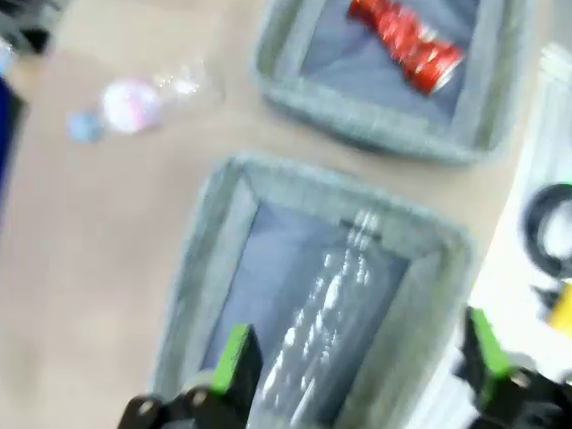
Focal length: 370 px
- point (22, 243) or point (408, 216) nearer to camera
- Point (408, 216).
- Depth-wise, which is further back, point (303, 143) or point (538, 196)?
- Point (538, 196).
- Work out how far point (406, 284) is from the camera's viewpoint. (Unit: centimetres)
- ~34.4 cm.
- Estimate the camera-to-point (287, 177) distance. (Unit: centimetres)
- ~30.2 cm.
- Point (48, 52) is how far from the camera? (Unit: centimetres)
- ~39.5 cm.
